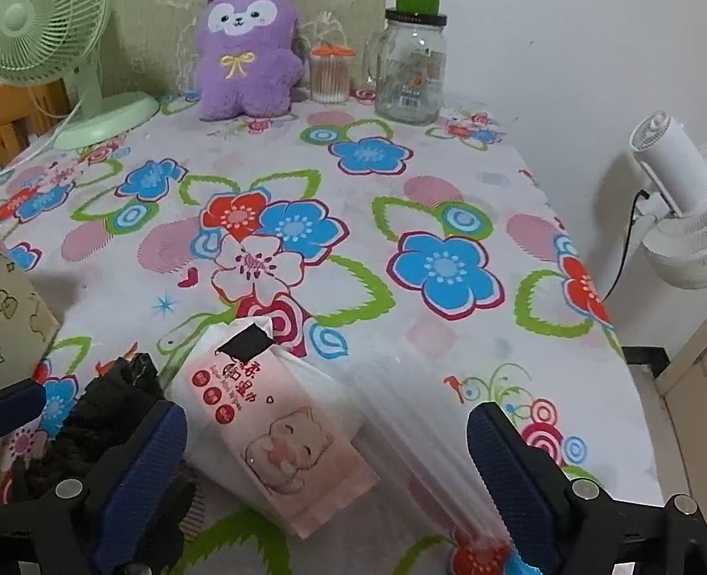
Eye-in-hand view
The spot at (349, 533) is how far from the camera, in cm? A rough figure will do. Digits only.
15
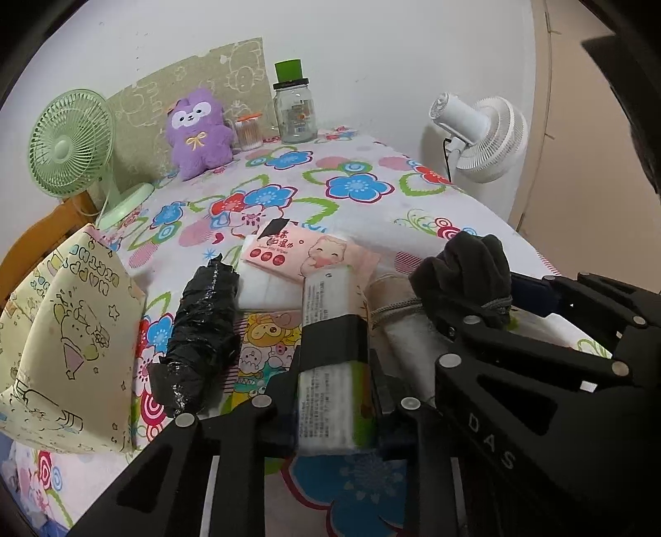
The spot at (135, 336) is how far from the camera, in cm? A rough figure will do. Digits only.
17
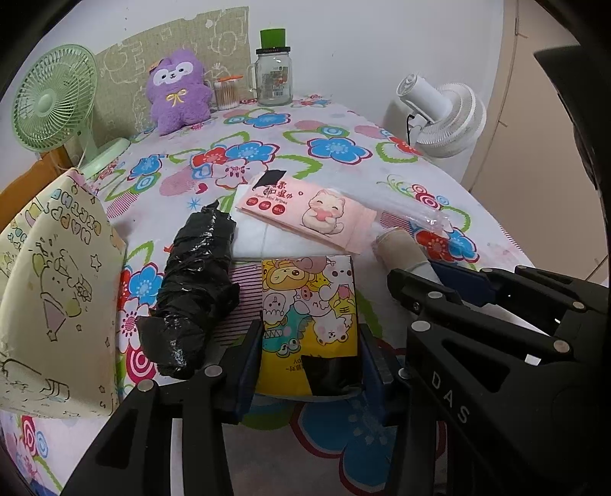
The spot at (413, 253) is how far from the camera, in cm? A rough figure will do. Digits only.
14
